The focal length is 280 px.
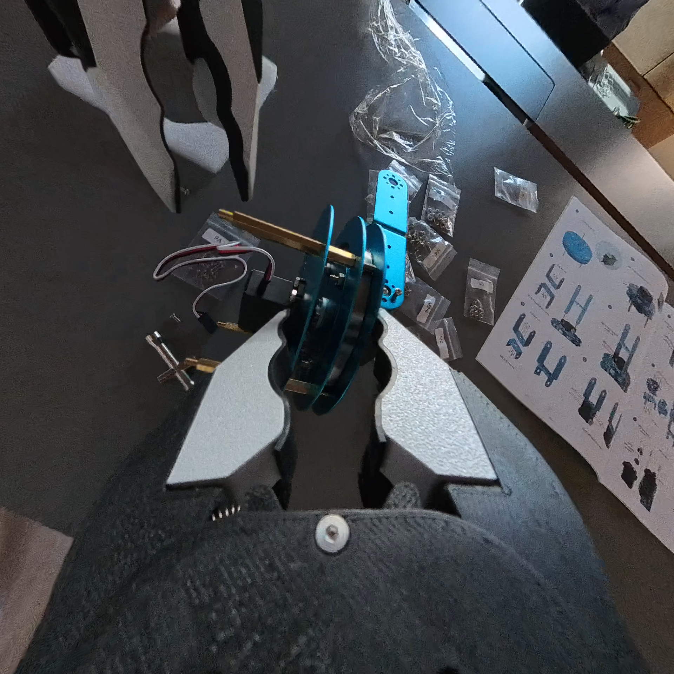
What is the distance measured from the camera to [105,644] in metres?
0.04

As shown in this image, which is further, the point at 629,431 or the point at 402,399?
the point at 629,431

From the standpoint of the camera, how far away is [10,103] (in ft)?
0.63

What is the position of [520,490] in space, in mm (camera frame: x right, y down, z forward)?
(39, 33, 60)

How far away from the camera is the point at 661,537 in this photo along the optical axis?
0.33 metres

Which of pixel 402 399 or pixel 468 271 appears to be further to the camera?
pixel 468 271

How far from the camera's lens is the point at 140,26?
125 mm

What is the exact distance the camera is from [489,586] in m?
0.04

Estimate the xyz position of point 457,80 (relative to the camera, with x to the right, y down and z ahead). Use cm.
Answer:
(14.4, -30.5, 33.6)

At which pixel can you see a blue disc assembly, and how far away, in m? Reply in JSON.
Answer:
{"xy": [335, 310], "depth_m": 0.127}

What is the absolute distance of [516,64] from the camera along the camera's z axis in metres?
0.38

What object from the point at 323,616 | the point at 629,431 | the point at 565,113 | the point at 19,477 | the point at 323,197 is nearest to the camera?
the point at 323,616

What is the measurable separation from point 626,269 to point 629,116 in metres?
1.64

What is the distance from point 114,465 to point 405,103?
40.7cm

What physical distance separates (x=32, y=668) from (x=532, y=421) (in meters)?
0.36

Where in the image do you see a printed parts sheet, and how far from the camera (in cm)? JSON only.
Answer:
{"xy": [590, 346], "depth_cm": 33.0}

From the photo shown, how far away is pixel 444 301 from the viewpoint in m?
0.28

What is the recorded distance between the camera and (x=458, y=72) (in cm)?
33.8

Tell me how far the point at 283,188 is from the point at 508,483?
0.26 m

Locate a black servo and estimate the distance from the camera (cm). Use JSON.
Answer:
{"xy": [271, 288], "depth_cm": 15.7}
